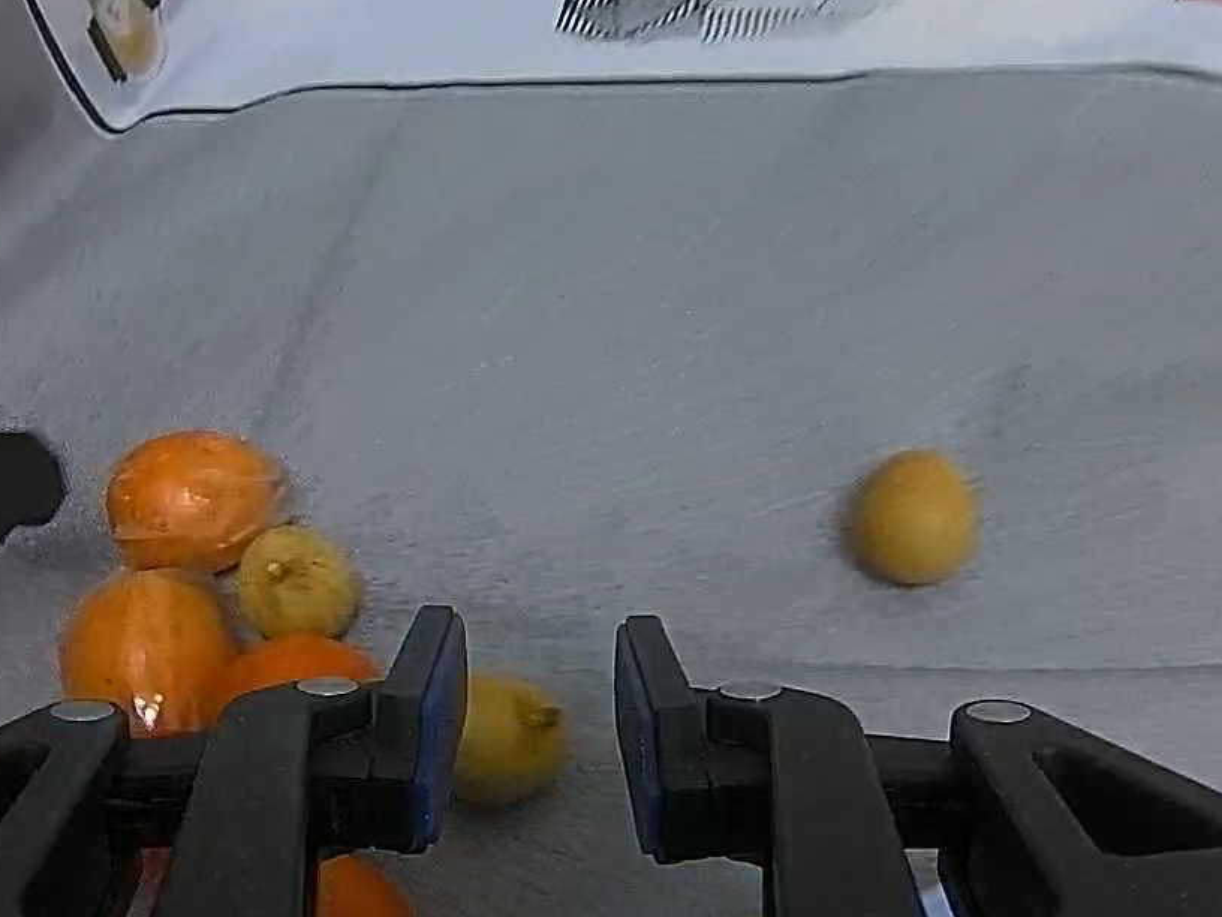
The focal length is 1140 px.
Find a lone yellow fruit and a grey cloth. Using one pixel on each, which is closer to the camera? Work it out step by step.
Lone yellow fruit: pixel (914, 516), depth ≈ 22.2 cm
Grey cloth: pixel (1153, 333), depth ≈ 25.5 cm
Comparison: 22.2 < 25.5
Closer to the camera: lone yellow fruit
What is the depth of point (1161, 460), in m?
0.232
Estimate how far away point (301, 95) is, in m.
0.407
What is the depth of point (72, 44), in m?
0.410
